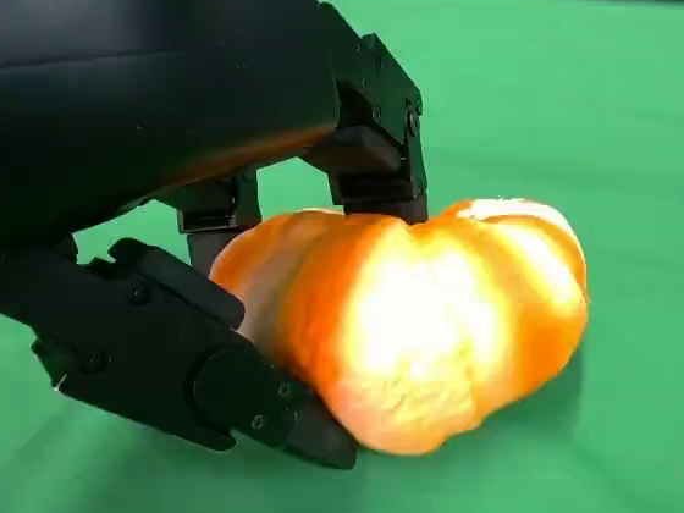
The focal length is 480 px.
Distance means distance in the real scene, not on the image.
The distance of the spot at column 612, row 297 from the spot at column 417, row 186 is about 3.3 inches.
The camera depth at the spot at column 169, row 277 is 3.3 inches.
The depth of the spot at column 417, row 186 is 5.4 inches.
The actual distance between the spot at column 169, row 277 and the spot at column 51, row 476 is close to 3.8 inches.
The spot at column 557, row 56 and the spot at column 535, row 400 are 10.8 inches apart.
The spot at column 51, row 476 lies at roughly 5.4 inches from the camera.
The spot at column 612, row 297 appears at a camera distance of 6.4 inches.
